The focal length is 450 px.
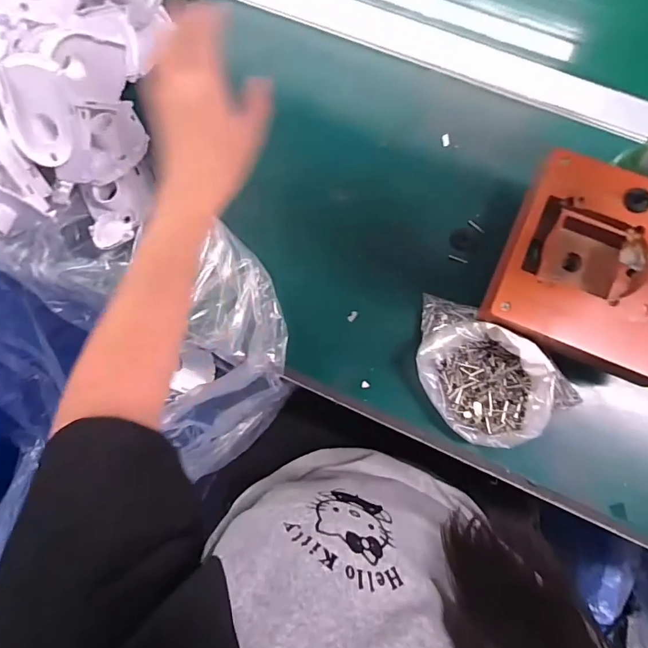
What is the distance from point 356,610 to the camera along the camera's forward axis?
263mm

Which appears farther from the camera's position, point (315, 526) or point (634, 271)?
point (634, 271)

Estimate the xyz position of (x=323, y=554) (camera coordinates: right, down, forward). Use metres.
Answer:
(0.000, 0.142, 0.276)

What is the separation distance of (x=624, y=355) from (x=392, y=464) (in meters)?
0.272

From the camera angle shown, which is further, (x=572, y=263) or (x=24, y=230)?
(x=24, y=230)

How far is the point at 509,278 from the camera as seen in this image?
1.194ft

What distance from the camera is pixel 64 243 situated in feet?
1.484

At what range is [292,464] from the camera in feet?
1.735

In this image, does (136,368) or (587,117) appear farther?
(587,117)

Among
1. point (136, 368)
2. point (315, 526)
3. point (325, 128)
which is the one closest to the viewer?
point (315, 526)

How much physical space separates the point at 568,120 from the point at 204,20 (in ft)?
1.152

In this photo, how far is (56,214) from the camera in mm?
429

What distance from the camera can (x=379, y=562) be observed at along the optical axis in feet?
0.961

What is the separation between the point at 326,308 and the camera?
0.454 meters

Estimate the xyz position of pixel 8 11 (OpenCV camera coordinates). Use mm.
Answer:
(-278, -275, 382)

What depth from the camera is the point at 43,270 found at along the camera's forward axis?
439mm

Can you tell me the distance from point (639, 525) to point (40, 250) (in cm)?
61.6

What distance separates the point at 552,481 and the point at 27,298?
1.998 feet

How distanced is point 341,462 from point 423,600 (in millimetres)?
240

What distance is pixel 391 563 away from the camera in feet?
0.972

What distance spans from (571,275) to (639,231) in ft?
0.187

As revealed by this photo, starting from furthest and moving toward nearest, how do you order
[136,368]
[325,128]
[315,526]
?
[325,128]
[136,368]
[315,526]

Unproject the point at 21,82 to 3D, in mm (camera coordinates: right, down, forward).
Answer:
(-255, -203, 365)
